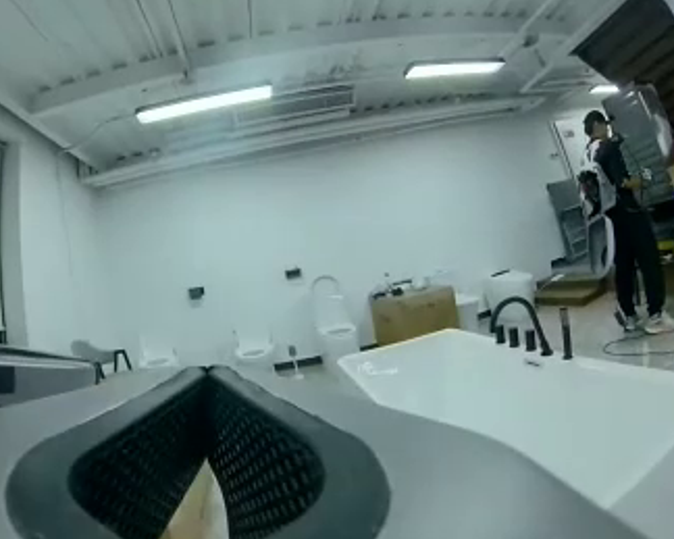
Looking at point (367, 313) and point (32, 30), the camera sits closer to point (32, 30).
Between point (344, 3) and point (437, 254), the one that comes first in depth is point (344, 3).
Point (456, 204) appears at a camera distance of 424 centimeters.
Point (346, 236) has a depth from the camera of 386 centimeters.
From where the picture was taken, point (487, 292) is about 417 centimeters away.
